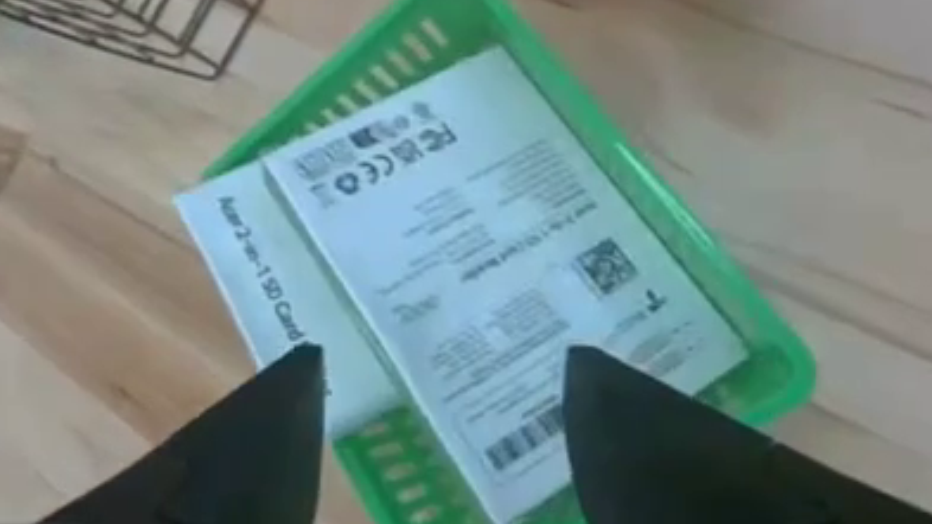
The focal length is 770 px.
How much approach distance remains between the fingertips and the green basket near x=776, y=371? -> 7.0 centimetres.
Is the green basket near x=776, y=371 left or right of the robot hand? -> Right.
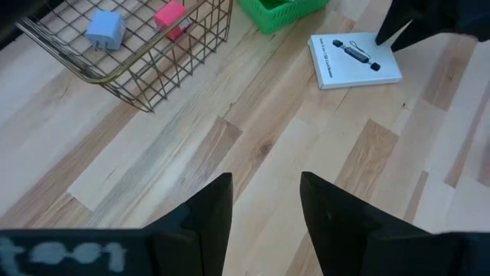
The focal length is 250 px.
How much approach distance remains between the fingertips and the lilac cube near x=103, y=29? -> 27.0 centimetres.
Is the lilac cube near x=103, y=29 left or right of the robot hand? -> Left.
